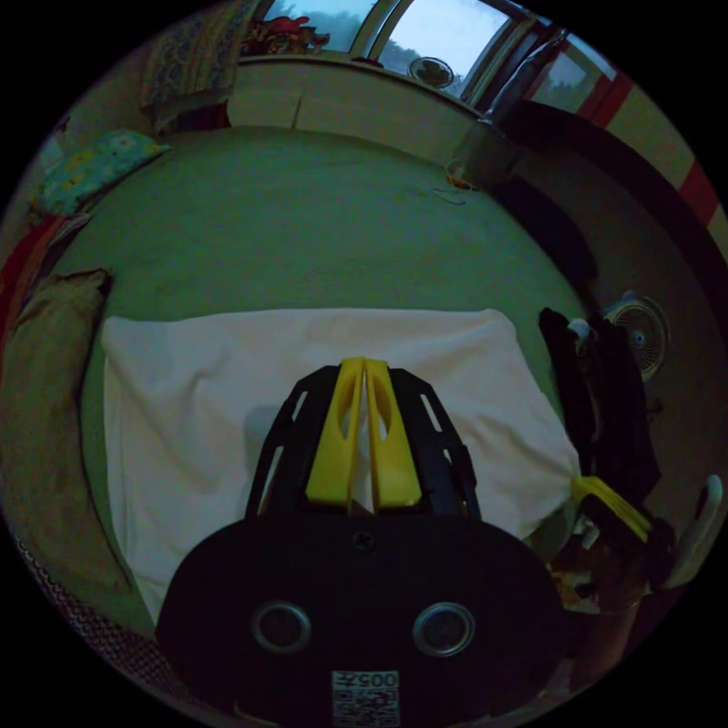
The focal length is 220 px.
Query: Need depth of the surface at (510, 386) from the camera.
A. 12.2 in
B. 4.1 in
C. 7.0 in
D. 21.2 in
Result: A
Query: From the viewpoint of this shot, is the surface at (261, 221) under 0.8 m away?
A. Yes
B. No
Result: A
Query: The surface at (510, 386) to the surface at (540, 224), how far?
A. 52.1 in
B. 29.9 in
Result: A
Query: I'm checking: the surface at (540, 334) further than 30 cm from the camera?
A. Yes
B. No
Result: A
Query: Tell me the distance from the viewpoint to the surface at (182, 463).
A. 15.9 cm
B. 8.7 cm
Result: A
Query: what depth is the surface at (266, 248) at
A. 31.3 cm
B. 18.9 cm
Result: A
